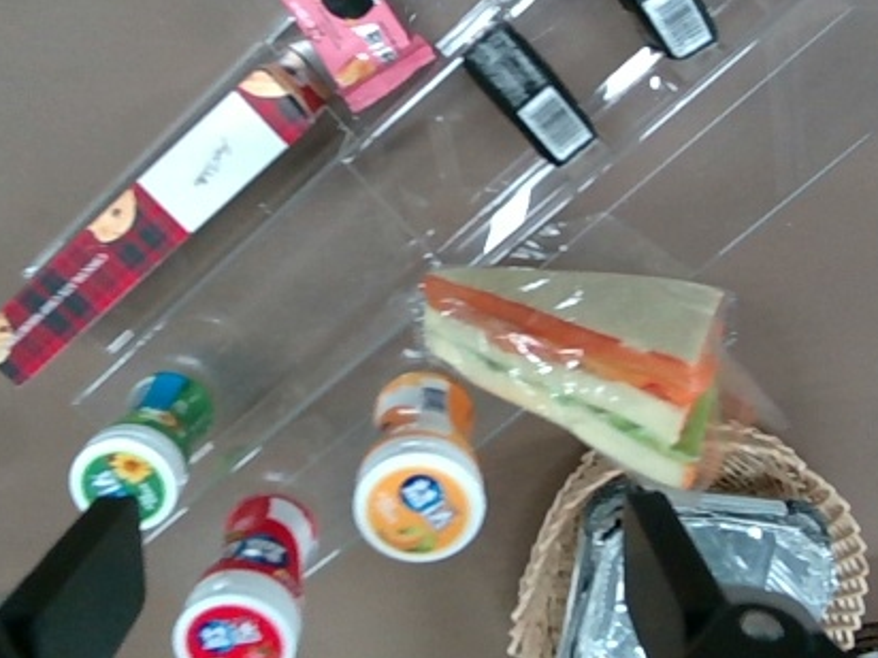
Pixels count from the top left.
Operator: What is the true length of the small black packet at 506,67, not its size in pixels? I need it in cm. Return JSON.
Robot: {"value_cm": 7.2}
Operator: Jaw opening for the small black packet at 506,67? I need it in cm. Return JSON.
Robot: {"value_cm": 2.8}
